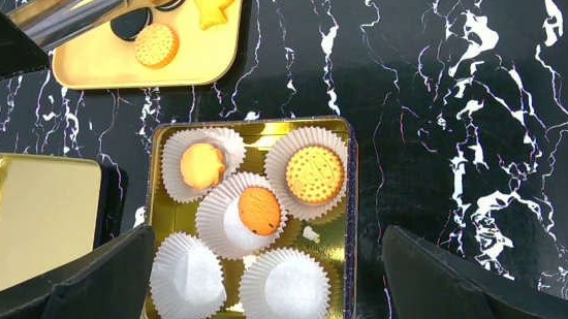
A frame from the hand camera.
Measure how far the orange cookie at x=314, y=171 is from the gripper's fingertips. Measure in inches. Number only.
7.6
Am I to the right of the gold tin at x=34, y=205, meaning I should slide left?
Yes.
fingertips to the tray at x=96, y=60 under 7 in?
No.
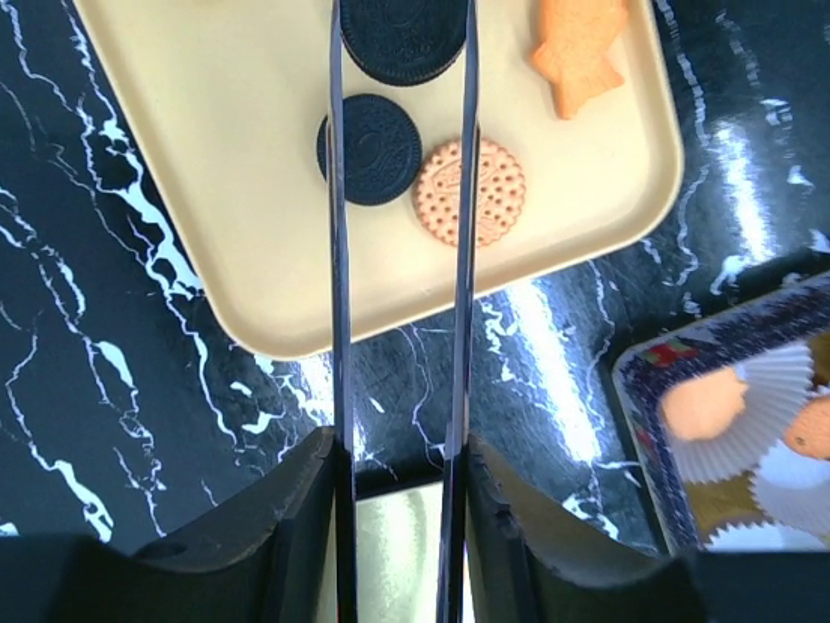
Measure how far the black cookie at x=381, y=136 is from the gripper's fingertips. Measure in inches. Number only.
6.1
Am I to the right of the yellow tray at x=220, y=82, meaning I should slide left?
Yes.
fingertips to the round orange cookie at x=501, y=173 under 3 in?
No.
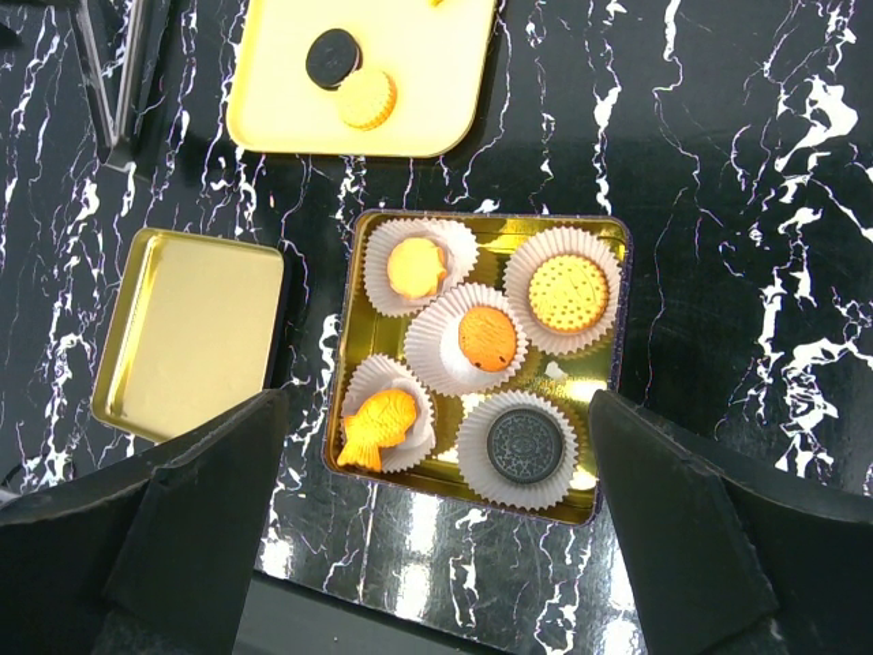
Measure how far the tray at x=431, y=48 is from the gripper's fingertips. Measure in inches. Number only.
13.3
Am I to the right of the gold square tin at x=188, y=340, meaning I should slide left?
Yes.
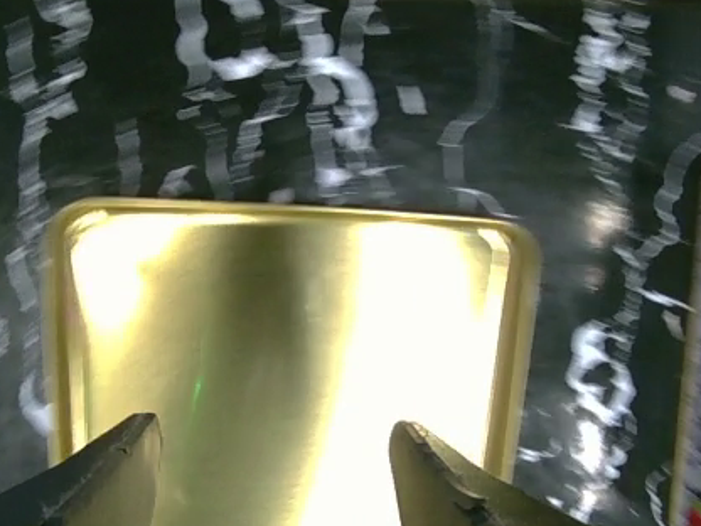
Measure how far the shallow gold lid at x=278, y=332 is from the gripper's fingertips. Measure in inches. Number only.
4.3
